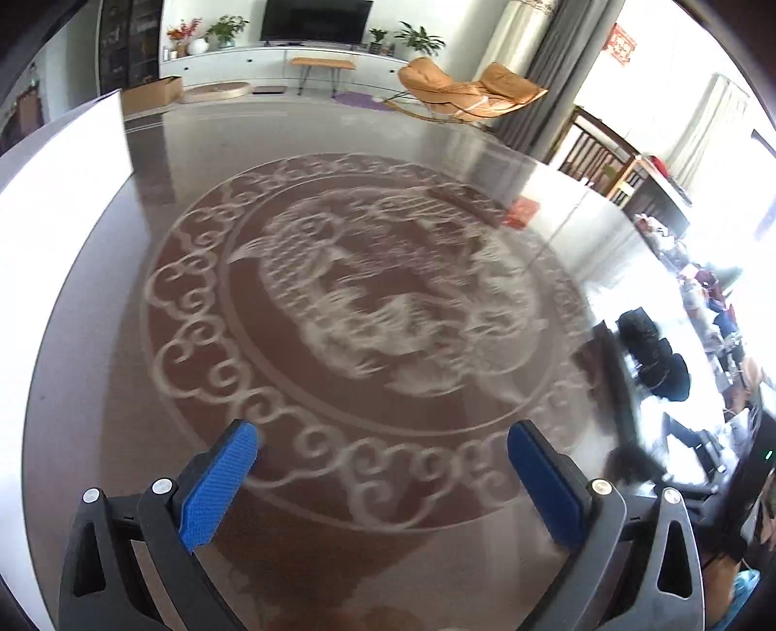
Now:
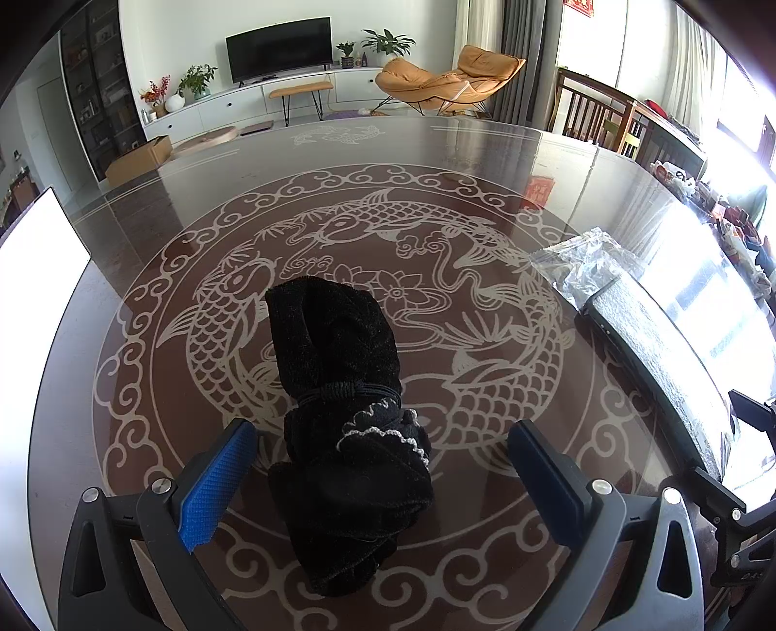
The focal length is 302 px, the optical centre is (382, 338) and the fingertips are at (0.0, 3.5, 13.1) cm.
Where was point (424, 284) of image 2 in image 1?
[451, 264]
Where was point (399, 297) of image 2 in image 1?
[435, 268]
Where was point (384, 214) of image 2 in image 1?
[421, 207]
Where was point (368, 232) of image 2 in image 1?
[410, 217]
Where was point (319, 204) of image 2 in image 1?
[370, 184]
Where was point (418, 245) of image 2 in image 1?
[447, 236]
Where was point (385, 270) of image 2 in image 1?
[424, 247]
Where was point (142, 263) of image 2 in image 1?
[196, 190]
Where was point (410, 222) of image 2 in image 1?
[440, 217]
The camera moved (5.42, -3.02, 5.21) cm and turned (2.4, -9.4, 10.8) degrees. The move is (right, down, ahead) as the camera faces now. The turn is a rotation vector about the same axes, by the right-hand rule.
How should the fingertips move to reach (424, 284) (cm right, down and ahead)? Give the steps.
Match in image 1: (451, 264)
Lens distortion: small
Corrected for the turn = (451, 264) rotated by (-2.4, 9.4, -10.8) degrees = (489, 257)
Disparity in x = 489 − 424 = 65 px
Pixels from centre = 489 − 382 = 107 px
Depth = (focal length × move right − pixels from centre × move ahead) ÷ disparity = (302 × 5.42 − 107 × 5.21) ÷ 65 = (1636.84 − 557.47) ÷ 65 = 1079.37 ÷ 65 = 16.6 cm
Right of the camera = (x − centre x) × depth ÷ focal length = (424 − 382) × 16.6 ÷ 302 = 2.3 cm
Down from the camera = (y − centre y) × depth ÷ focal length = (284 − 338) × 16.6 ÷ 302 = -3.0 cm
From the fingertips = (right, down, depth) − fingertips = (2.3, -3.0, 16.6) − (0.0, 3.5, 13.1) = (2.3, -6.5, 3.5) cm
If I closed now, would that point be between the fingertips? no
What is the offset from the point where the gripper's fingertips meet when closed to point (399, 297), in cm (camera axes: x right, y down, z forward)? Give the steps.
Match in image 1: (435, 268)
Lens distortion: small
Corrected for the turn = (435, 268) rotated by (-2.4, 9.4, -10.8) degrees = (473, 265)
Disparity in x = 473 − 399 = 74 px
Pixels from centre = 473 − 382 = 91 px
Depth = (focal length × move right − pixels from centre × move ahead) ÷ disparity = (302 × 5.42 − 91 × 5.21) ÷ 74 = (1636.84 − 474.11) ÷ 74 = 1162.73 ÷ 74 = 15.7 cm
Right of the camera = (x − centre x) × depth ÷ focal length = (399 − 382) × 15.7 ÷ 302 = 0.9 cm
Down from the camera = (y − centre y) × depth ÷ focal length = (297 − 338) × 15.7 ÷ 302 = -2.1 cm
From the fingertips = (right, down, depth) − fingertips = (0.9, -2.1, 15.7) − (0.0, 3.5, 13.1) = (0.9, -5.6, 2.6) cm
If I closed now, would that point be between the fingertips? no
